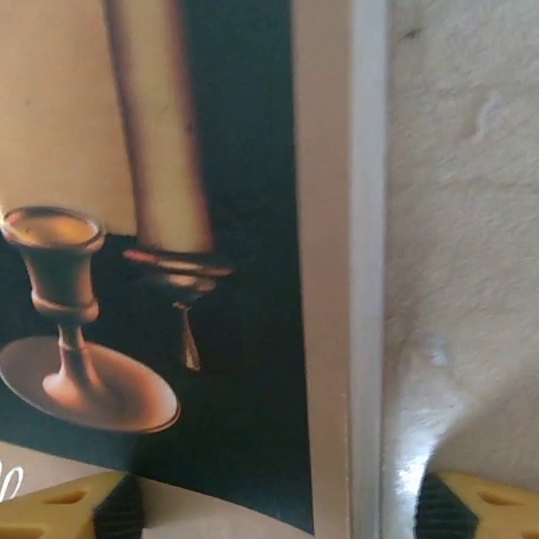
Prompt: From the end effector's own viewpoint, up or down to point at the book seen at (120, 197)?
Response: Up

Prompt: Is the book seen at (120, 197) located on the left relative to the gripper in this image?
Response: Yes

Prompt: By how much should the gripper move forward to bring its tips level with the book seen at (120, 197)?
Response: Approximately 0.9 cm

